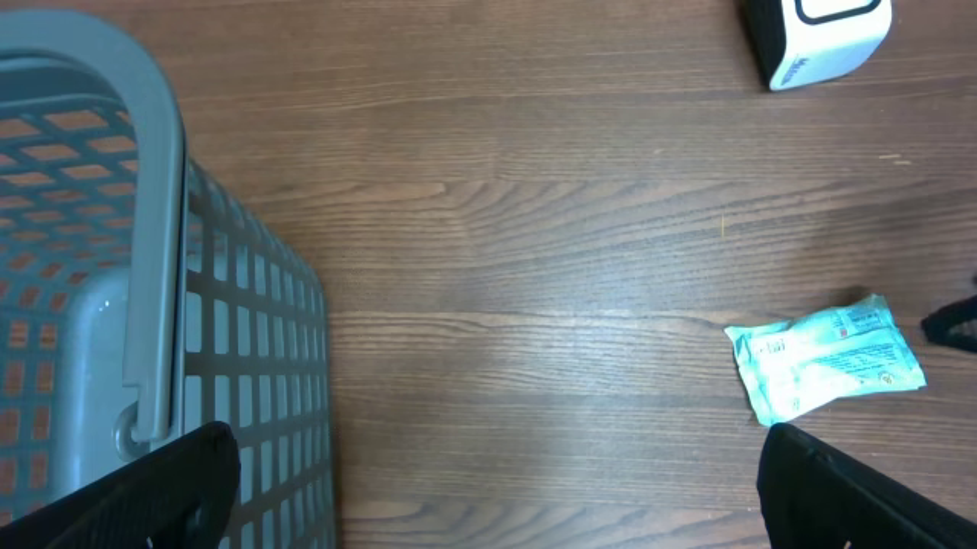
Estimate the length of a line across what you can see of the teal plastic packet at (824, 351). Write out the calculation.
True size: about 7.0 cm
Endpoints: (815, 314), (836, 399)
Size in pixels = sqrt((836 - 815)^2 + (399 - 314)^2) = 88 px
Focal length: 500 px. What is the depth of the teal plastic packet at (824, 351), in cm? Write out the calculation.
Distance from the camera = focal length * true size / size in pixels = 500 * 7.0 / 88 = 39.8 cm
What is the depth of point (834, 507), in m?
0.07
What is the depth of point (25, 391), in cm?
38.3
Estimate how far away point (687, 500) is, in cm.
40.4
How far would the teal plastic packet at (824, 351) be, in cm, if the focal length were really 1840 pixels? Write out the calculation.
Distance from the camera = focal length * true size / size in pixels = 1840 * 7.0 / 88 = 146.4 cm
